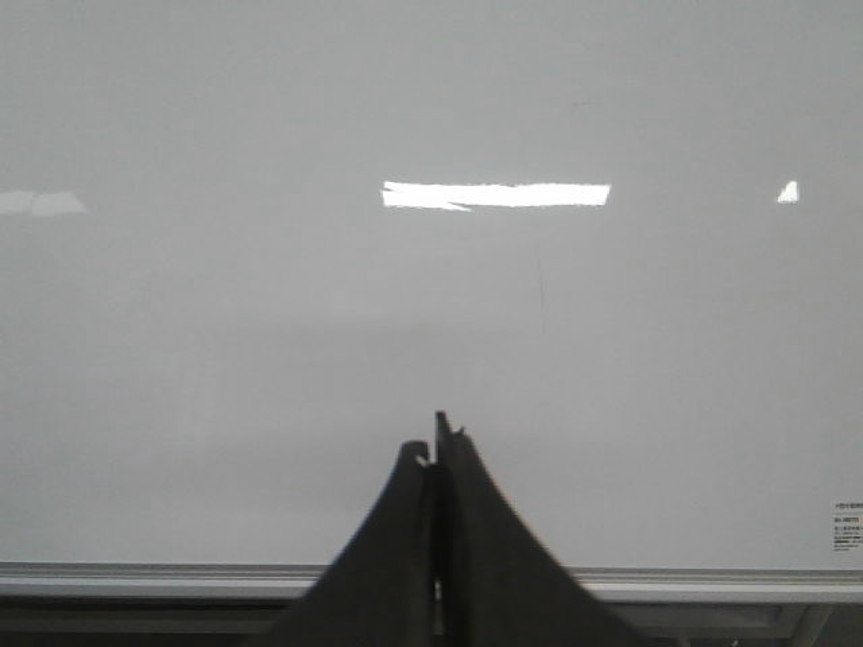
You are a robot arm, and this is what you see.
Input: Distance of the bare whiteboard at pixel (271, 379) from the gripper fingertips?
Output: roughly 26.2cm
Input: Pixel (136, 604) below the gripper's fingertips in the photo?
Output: yes
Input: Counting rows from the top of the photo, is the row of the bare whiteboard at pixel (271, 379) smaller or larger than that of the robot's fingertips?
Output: smaller
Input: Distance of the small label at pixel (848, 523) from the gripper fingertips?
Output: roughly 34.9cm
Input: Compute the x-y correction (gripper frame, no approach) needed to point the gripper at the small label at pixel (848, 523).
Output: 22.6cm right, 16.8cm down
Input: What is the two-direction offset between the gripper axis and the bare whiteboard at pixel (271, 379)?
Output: 9.0cm left, 9.3cm down
